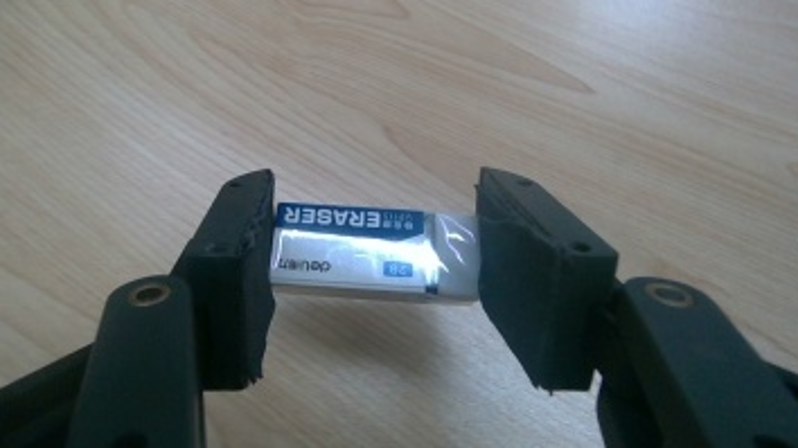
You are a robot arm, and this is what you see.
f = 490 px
Measure the white eraser for me, longest side. Round it. Use a full sentence.
Answer:
At its longest, the white eraser measures roughly 4cm.
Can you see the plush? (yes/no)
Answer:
No
